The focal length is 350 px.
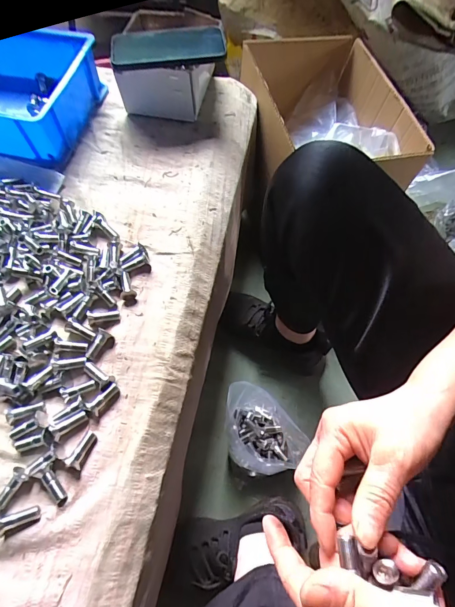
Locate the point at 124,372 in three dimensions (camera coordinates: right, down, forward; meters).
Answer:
(-0.113, 0.077, 0.392)

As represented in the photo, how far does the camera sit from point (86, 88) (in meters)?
0.572

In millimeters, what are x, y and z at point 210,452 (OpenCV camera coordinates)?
(-30, 275, 653)

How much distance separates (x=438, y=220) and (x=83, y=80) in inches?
30.46

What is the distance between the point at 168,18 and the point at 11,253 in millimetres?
451

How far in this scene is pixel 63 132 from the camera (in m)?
0.523

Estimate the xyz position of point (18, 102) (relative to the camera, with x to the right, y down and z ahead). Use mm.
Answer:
(-347, -333, 588)

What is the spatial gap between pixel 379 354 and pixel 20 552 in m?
0.401

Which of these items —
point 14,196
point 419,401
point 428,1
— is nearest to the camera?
point 419,401

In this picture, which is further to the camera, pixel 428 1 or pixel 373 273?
pixel 428 1

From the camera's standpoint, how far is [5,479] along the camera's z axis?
34.9 cm

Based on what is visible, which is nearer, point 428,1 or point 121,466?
point 121,466

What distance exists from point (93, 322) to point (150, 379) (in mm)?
96

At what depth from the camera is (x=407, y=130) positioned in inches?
23.59

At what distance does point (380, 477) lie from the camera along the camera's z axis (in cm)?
21.8

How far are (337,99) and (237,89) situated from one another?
252 millimetres

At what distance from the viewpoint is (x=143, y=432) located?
0.361 meters

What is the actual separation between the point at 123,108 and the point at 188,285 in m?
0.361

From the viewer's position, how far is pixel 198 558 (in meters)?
0.515

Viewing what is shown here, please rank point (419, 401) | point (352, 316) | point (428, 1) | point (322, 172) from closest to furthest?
point (419, 401), point (322, 172), point (352, 316), point (428, 1)

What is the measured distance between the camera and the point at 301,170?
35.0cm

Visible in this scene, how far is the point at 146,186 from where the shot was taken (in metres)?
0.519

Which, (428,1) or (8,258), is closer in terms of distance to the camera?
(8,258)
